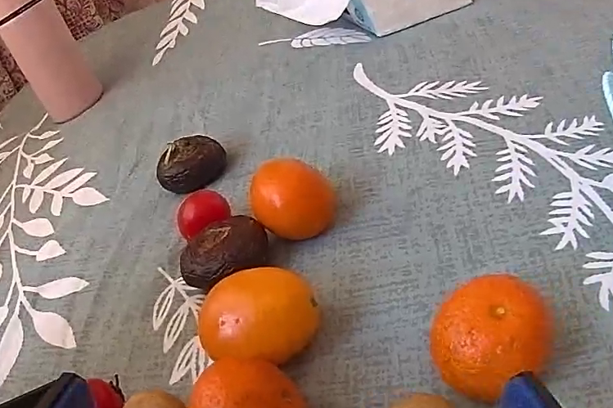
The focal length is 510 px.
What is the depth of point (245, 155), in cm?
30.4
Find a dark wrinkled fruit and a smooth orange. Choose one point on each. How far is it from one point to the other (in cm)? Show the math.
Dark wrinkled fruit: at (232, 245), depth ≈ 21.3 cm
Smooth orange: at (290, 198), depth ≈ 21.7 cm
Difference across the image ≈ 3.2 cm
Depth difference = 21.7 - 21.3 = 0.4 cm
Distance = sqrt(difference across the image^2 + depth difference^2) = sqrt(3.2^2 + 0.4^2) = 3.2 cm
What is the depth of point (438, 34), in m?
0.333
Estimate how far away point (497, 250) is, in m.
0.190
